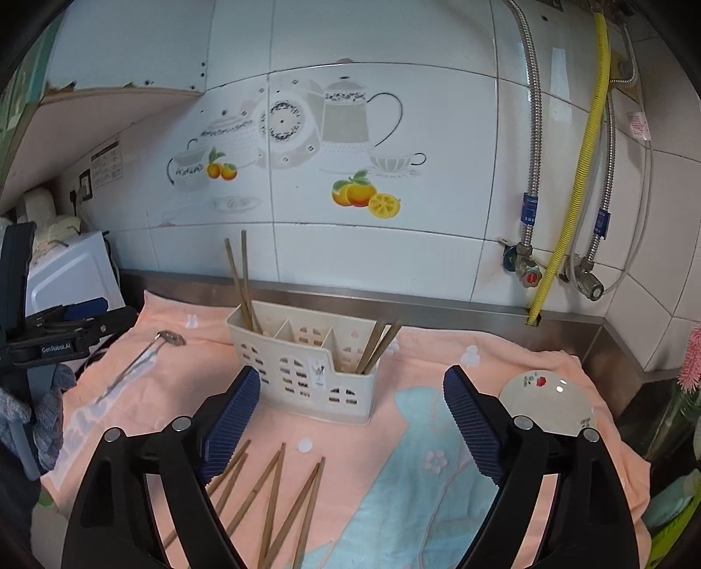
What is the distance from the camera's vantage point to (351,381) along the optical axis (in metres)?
0.301

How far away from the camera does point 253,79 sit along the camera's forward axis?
0.290 meters

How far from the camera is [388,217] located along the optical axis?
37.5 centimetres

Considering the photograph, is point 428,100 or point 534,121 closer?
point 534,121

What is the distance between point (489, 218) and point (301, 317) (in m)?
0.300

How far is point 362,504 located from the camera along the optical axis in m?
0.247

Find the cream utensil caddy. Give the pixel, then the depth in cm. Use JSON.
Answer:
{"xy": [307, 366], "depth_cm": 30.0}

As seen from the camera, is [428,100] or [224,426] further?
[428,100]

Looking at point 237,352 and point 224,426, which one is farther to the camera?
point 237,352

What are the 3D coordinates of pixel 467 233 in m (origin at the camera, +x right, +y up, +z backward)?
(0.173, 0.095, -0.362)

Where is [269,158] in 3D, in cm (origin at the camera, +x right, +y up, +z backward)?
(-12.1, 21.2, -35.7)

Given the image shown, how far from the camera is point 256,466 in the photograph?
283mm

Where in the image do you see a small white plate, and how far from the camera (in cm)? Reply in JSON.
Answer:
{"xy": [548, 407], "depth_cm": 32.6}

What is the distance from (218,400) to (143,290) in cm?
64.8

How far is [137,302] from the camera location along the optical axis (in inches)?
21.93

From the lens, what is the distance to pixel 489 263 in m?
0.377

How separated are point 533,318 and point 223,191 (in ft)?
1.867

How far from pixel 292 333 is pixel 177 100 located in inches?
17.49

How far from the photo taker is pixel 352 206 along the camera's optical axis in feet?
1.237
